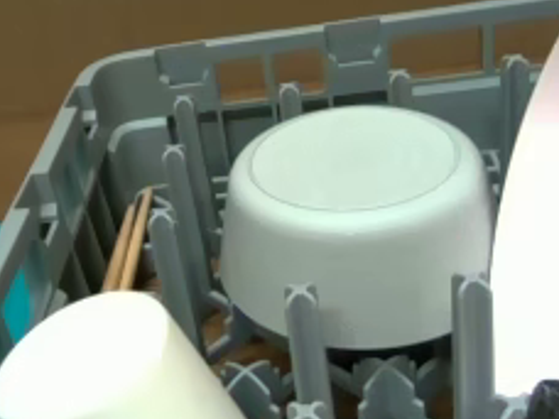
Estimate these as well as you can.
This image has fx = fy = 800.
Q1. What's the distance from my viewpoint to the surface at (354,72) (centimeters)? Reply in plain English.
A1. 44.7 centimeters from the camera.

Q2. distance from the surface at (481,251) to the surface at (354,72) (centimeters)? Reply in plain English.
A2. About 17.1 centimeters.

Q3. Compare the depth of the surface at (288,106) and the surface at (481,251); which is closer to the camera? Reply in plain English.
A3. It looks like the surface at (481,251) is nearer.

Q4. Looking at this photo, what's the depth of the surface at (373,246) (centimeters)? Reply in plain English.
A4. The camera is 28.9 centimeters from the surface at (373,246).

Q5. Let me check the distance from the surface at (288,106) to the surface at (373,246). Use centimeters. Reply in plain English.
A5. approx 18.3 centimeters

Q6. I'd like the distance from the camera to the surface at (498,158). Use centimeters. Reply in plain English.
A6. Roughly 46.6 centimeters from the viewpoint.

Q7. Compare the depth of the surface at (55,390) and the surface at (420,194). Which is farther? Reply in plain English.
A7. The surface at (420,194) is the more distant one.

